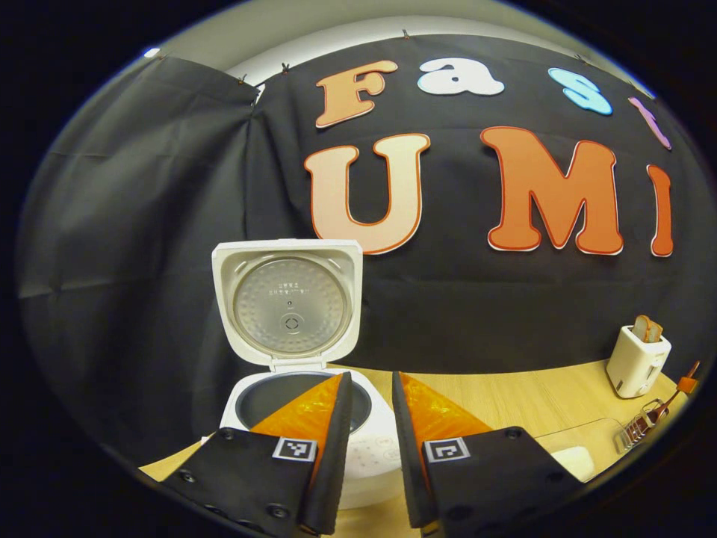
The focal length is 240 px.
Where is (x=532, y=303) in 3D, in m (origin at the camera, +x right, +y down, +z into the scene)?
(0.381, 0.086, 0.421)

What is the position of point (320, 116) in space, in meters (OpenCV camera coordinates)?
(-0.126, -0.533, 0.593)

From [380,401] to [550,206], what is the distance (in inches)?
20.20

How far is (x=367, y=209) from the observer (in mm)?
533

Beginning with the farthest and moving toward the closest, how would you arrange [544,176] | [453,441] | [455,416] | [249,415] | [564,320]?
[564,320], [544,176], [249,415], [455,416], [453,441]

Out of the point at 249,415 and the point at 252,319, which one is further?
the point at 252,319

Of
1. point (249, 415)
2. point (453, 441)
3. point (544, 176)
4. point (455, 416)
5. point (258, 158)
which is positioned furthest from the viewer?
point (258, 158)

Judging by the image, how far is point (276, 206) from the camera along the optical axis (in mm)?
728

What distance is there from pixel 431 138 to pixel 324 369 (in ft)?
1.933

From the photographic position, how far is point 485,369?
0.510 m

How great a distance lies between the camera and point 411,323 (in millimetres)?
532

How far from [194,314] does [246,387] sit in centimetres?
37.6

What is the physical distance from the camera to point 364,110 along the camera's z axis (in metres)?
0.519

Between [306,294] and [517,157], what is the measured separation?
20.40 inches

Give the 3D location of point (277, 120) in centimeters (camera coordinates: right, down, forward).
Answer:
(-31.2, -63.1, 69.9)

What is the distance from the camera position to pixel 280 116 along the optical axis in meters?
0.695

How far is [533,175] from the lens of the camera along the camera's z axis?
356mm

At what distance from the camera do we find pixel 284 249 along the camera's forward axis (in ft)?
1.128

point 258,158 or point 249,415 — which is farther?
point 258,158

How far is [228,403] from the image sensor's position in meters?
0.266

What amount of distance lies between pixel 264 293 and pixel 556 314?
61.5cm

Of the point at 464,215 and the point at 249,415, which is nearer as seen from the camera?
the point at 249,415

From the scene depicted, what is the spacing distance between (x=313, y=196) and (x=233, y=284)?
37.3 cm
